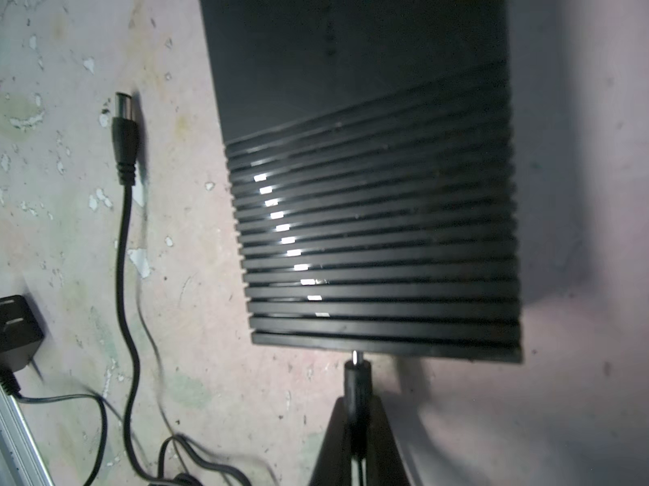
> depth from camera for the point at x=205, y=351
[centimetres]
13 cm
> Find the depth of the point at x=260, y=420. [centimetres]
12 cm
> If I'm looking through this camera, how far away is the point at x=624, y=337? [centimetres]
6 cm
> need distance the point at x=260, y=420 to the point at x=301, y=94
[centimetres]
12 cm
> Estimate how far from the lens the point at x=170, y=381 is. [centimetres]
15 cm
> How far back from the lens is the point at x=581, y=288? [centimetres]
6 cm
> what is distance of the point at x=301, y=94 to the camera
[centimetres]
7 cm
